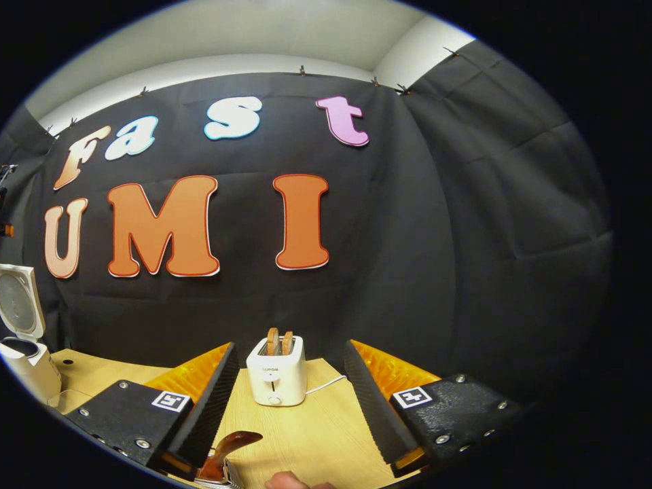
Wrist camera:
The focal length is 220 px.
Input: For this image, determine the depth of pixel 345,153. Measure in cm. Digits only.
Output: 75.1
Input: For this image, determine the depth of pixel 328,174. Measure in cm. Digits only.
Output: 72.1
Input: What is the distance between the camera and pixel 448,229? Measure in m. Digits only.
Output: 0.688
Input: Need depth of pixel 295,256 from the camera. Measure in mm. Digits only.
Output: 663
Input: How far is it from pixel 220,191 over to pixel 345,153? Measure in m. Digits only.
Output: 0.474
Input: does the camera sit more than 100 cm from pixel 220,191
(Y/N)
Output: N
